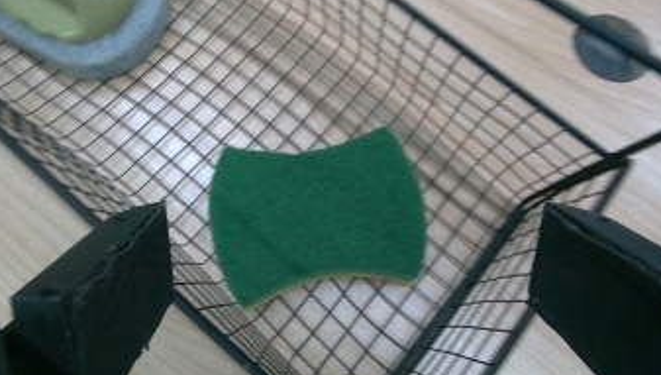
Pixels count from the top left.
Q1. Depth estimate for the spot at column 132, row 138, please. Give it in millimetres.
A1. I'd say 232 mm.

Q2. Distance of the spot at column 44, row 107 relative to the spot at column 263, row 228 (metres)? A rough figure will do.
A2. Somewhere around 0.15 m.

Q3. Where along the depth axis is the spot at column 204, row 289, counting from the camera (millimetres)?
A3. Estimated at 211 mm.

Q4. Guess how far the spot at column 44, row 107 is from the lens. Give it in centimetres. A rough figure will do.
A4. Maybe 23 cm.

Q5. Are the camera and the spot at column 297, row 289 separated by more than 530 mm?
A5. no

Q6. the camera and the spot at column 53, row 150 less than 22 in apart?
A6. yes

